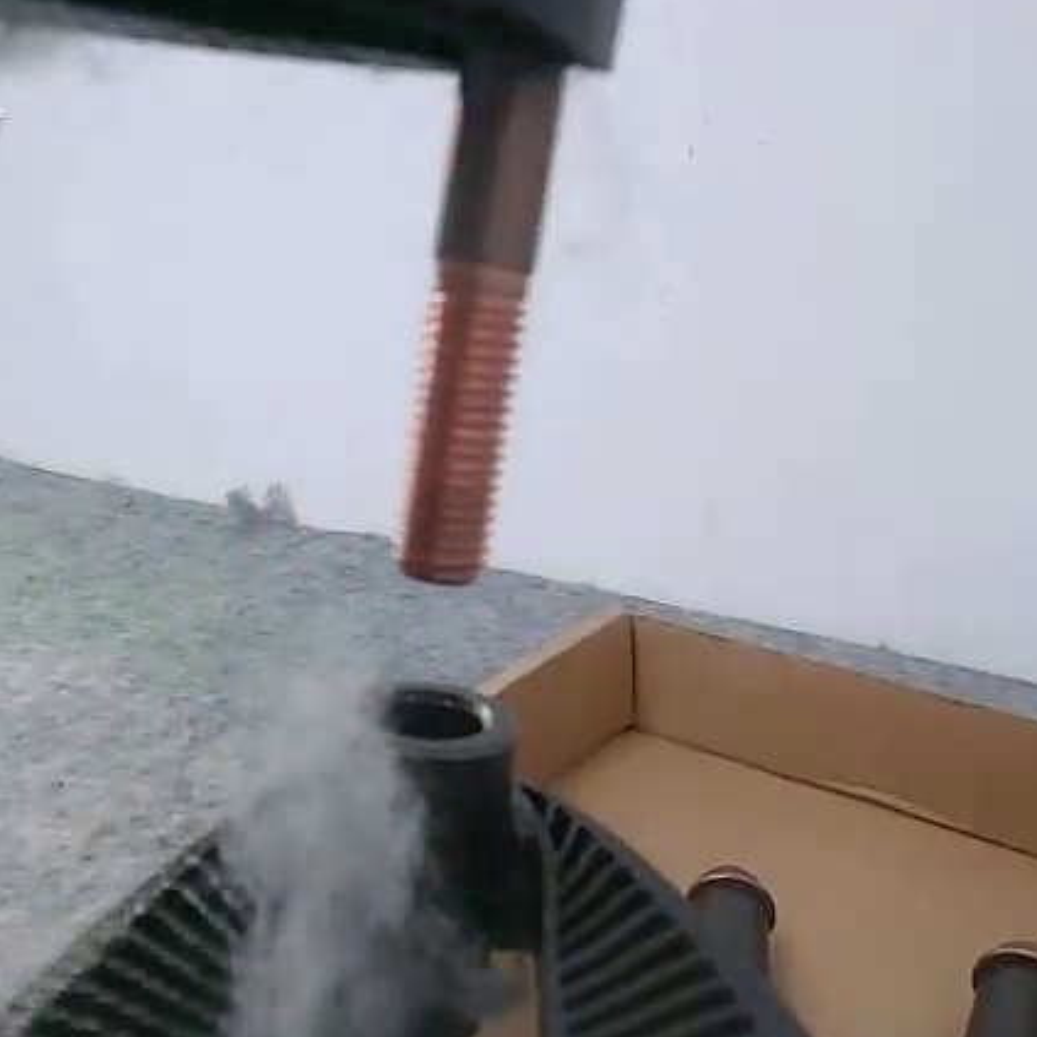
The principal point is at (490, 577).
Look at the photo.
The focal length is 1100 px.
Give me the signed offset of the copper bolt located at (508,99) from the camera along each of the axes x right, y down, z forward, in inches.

(0.1, -1.6, 3.8)

